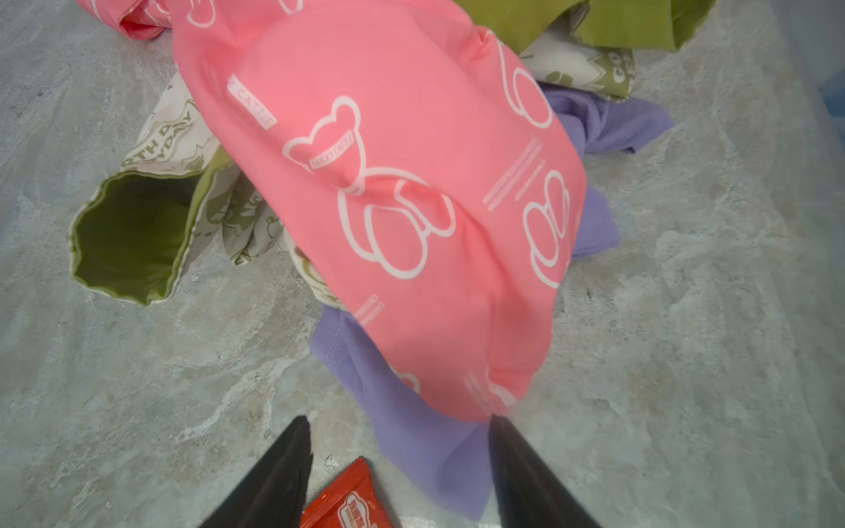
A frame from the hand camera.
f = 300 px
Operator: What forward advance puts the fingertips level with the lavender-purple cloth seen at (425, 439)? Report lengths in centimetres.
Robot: 4.1 centimetres.
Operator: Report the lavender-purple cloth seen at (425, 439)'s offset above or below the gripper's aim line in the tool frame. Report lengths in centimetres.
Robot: Down 6.3 centimetres.
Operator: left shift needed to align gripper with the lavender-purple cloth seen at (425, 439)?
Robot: No.
